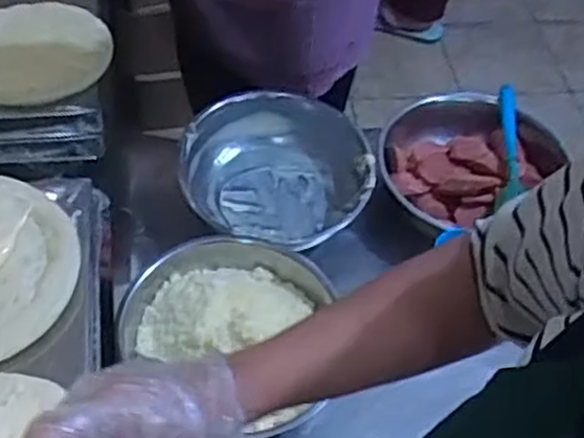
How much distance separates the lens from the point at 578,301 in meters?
0.367

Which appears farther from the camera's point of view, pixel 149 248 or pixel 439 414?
pixel 149 248

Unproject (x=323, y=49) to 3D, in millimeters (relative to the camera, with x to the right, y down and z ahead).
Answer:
(50, -275, 1265)

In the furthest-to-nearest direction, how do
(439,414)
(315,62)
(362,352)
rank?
1. (315,62)
2. (439,414)
3. (362,352)

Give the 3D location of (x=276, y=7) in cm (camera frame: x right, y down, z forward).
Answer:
(-2.5, -32.8, 120.6)

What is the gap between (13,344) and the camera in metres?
0.654

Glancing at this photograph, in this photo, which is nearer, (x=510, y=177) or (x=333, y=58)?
(x=510, y=177)

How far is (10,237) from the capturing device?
0.707 metres

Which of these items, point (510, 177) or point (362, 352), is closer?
point (362, 352)

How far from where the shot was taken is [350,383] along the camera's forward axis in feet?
1.592

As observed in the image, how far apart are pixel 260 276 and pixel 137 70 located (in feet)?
3.189

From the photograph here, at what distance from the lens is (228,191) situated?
1104 millimetres

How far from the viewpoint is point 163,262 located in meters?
0.935

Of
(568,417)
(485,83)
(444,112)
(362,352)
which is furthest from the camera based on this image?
(485,83)

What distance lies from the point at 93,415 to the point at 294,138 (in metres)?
0.780

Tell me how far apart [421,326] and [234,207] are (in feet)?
2.067

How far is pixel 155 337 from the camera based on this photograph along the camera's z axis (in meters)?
0.895

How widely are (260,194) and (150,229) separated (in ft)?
0.551

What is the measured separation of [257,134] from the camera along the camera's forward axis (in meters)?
1.142

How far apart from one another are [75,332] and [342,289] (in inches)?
18.46

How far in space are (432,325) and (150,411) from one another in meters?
0.192

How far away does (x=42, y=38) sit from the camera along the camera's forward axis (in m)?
0.972

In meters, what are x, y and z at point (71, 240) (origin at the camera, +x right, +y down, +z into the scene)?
(-0.208, 0.021, 0.708)
